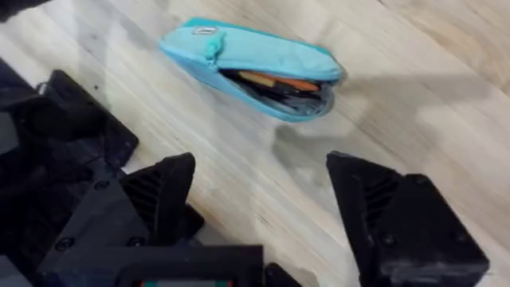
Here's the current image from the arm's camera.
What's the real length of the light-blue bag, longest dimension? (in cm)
Approximately 23.2 centimeters
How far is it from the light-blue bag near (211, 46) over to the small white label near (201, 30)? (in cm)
Approximately 6.2 centimeters
